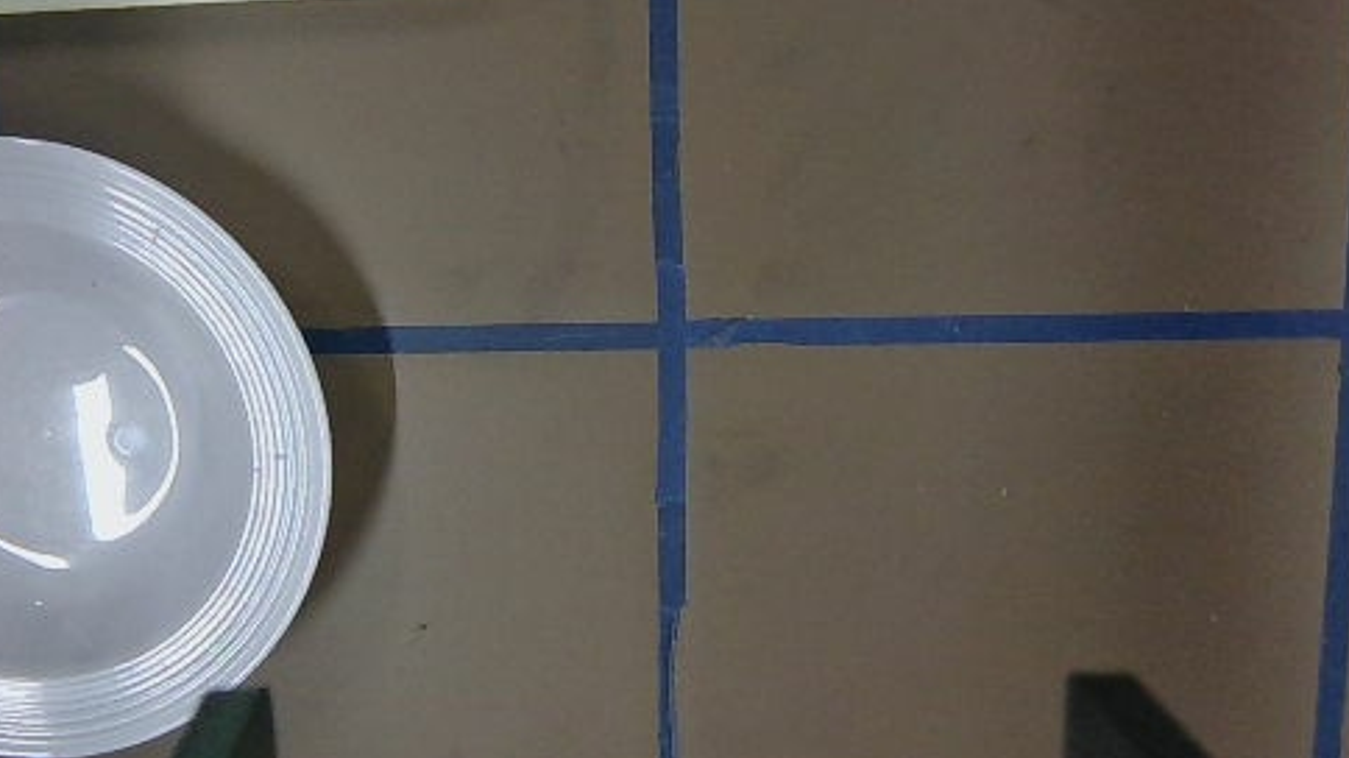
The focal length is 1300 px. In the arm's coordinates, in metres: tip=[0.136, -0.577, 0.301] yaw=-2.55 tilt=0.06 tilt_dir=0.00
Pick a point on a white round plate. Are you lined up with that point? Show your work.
White round plate: pixel (23, 505)
Where the gripper would land: (647, 338)
Offset right in the picture ≈ -0.230 m
Offset up in the picture ≈ -0.059 m
Picture right, in the arm's axes = (cos(yaw), sin(yaw)) = (cos(-2.55), sin(-2.55)) = (-0.830, -0.558)
Picture up, in the arm's axes = (-sin(yaw), cos(yaw)) = (0.558, -0.830)
Move = offset right × picture right + offset up × picture up = -0.230 × (-0.830, -0.558) + (-0.059) × (0.558, -0.830) = (0.158, 0.177) m
Target = tip + move = (0.136, -0.577) + (0.158, 0.177) = (0.294, -0.400) m
Length of the move = √(0.158² + 0.177²) = 0.237 m
Lined up (within 0.02 m)? 0.237 ≥ 0.02, so no
